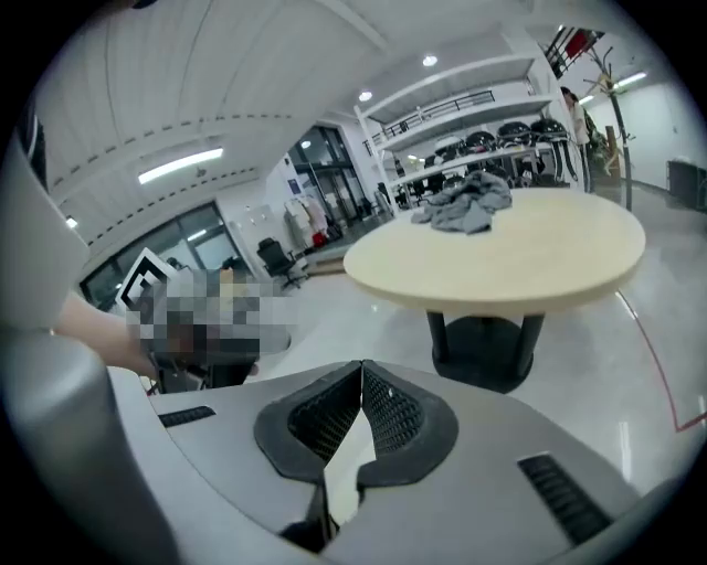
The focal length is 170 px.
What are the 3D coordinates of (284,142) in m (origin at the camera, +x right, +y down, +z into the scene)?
(-1.493, -2.663, 2.501)

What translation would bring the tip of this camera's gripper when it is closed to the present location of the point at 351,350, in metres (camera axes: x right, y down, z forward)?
(-0.069, 0.474, 1.095)

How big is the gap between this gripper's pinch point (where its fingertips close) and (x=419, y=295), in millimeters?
157

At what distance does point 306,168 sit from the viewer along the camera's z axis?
4688mm

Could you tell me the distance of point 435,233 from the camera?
0.440 metres

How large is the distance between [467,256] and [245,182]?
4727 millimetres

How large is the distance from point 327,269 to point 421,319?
220.9 cm

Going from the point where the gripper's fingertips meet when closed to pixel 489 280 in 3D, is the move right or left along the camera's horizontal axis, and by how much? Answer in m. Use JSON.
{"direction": "right", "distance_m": 0.178}

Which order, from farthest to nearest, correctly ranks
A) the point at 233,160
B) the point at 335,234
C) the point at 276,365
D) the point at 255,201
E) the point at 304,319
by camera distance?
the point at 335,234 → the point at 255,201 → the point at 233,160 → the point at 304,319 → the point at 276,365

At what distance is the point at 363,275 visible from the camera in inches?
14.64

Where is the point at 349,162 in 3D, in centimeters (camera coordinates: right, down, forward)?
(-51.7, -497.0, 615.2)

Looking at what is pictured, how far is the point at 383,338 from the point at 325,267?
2.294 metres

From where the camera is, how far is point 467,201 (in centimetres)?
50.6

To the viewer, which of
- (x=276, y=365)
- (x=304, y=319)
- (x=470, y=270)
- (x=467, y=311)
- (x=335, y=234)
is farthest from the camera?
(x=335, y=234)

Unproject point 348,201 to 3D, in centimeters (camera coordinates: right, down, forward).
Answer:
(-52.3, -311.5, 616.1)

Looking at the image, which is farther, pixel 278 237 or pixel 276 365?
pixel 278 237

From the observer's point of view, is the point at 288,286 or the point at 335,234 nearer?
the point at 288,286

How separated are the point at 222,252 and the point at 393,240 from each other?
415.1 centimetres

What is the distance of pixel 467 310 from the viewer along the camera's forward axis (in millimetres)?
188

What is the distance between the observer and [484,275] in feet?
0.673

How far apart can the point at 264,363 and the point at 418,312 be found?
5.010 feet

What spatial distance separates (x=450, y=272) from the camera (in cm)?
24.9

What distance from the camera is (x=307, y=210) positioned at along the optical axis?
13.839 ft

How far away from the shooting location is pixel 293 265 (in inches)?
120.03

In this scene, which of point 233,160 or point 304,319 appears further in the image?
point 233,160

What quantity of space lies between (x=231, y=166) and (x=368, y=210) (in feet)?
17.764

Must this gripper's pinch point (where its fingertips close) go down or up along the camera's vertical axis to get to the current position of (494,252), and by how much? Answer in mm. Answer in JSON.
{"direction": "up", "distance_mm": 102}
